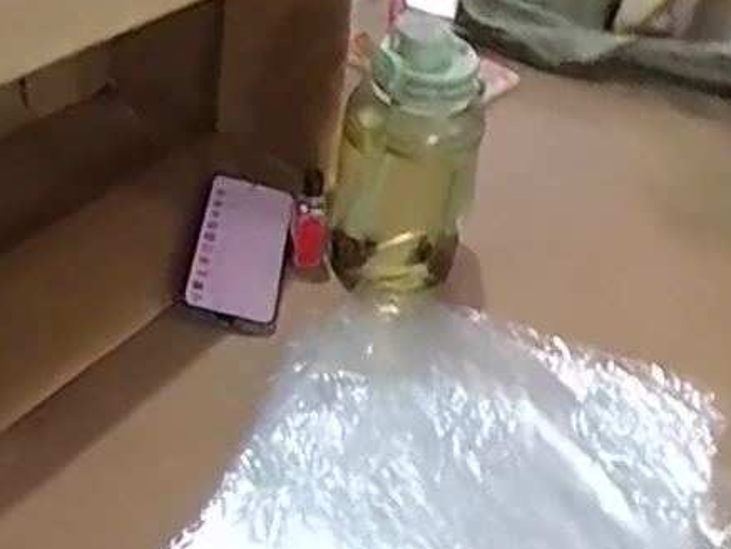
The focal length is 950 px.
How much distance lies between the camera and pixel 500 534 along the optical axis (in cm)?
62.2

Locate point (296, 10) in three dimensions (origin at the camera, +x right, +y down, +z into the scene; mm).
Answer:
(-58, -221, 807)

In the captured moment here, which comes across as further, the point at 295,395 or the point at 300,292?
the point at 300,292

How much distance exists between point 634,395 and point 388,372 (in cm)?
19.0

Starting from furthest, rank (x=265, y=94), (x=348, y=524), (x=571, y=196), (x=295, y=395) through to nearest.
(x=571, y=196) → (x=265, y=94) → (x=295, y=395) → (x=348, y=524)

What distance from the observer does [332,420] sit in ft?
2.19

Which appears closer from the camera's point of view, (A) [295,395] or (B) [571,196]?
(A) [295,395]

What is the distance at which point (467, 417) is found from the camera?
2.288ft

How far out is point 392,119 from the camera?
29.42 inches

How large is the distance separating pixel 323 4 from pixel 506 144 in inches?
12.08

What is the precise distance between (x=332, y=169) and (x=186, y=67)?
0.17 metres

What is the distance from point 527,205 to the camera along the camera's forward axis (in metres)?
1.03

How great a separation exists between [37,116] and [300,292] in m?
0.27

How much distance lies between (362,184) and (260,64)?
0.504 feet

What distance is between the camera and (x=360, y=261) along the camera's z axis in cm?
79.1

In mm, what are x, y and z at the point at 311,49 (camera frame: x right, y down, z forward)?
(-47, -198, 845)

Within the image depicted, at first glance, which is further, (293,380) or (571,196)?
(571,196)

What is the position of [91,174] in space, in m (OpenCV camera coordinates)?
(-0.242, -0.088, 0.832)

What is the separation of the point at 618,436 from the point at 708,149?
20.09 inches

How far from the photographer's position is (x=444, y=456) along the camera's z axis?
0.67 metres

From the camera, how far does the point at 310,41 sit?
0.83 meters

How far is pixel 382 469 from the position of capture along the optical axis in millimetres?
650

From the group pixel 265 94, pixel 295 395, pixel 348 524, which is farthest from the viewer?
pixel 265 94
